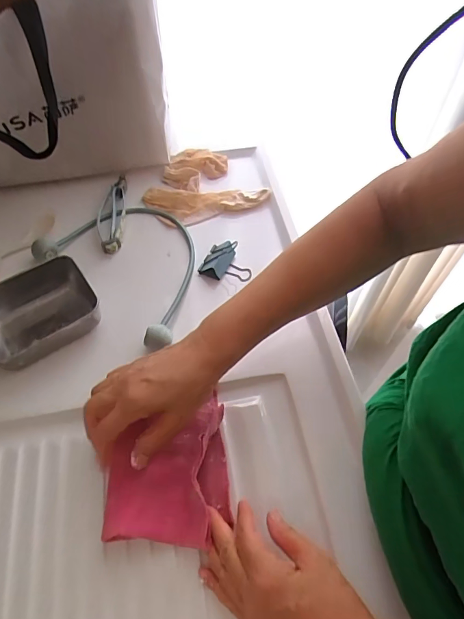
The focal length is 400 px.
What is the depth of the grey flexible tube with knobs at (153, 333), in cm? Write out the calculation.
Endpoints: (34, 241), (168, 345)
Physical size ~ 22.9 cm
Size in pixels = sqrt((168 - 34)**2 + (345 - 241)**2) = 170 px
Distance from the camera = focal length * physical size / size in pixels = 400 * 22.9 / 170 = 53.9 cm
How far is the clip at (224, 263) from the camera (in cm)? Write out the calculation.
Endpoints: (197, 272), (251, 272)
Physical size ~ 7.2 cm
Size in pixels = 251 - 197 = 54 px
Distance from the camera = focal length * physical size / size in pixels = 400 * 7.2 / 54 = 53.3 cm
